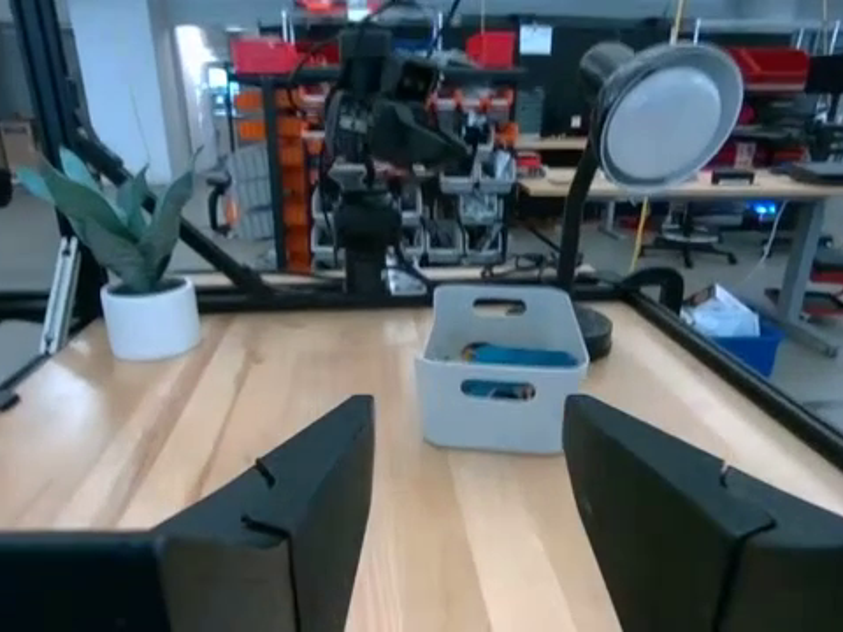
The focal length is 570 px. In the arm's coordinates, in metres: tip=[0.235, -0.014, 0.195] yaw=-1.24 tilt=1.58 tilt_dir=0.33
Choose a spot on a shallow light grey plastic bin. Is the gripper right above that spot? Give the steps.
Shallow light grey plastic bin: pixel (466, 422)
Where the gripper would land: below the picture
Error right in the picture ~ 0.031 m
Error up in the picture ~ 0.301 m
Picture right, in the arm's axes = (cos(yaw), sin(yaw)) = (cos(-1.24), sin(-1.24)) = (0.325, -0.946)
Picture up, in the arm's axes = (-sin(yaw), cos(yaw)) = (0.946, 0.325)
Move = error right * picture right + error up * picture up = 0.031 * (0.325, -0.946) + 0.301 * (0.946, 0.325) = (0.295, 0.068) m
New position = tip + move = (0.235, -0.014) + (0.295, 0.068) = (0.530, 0.054) m
Distance to move = sqrt(0.295**2 + 0.068**2) = 0.303 m
Lined up (within 0.02 m)? 0.303 >= 0.02, so no
